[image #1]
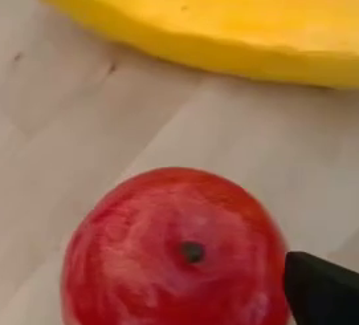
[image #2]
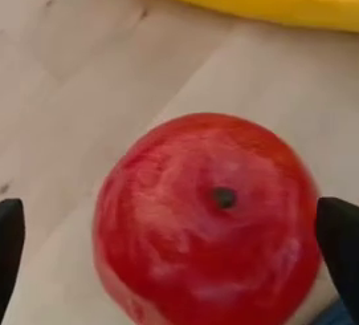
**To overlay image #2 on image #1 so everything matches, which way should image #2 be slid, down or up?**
down

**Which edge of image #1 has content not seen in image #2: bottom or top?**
top

